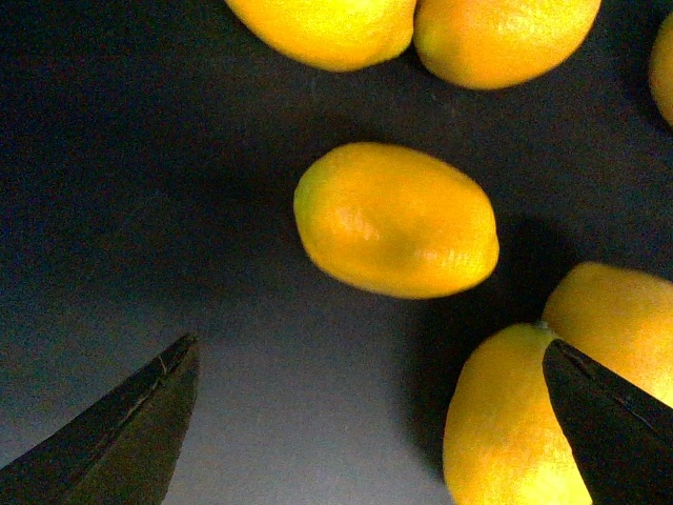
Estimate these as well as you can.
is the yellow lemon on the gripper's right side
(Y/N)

Y

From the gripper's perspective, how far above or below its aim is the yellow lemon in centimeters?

Up 1.1 cm

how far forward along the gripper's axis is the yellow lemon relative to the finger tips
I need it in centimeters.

Approximately 5.2 cm

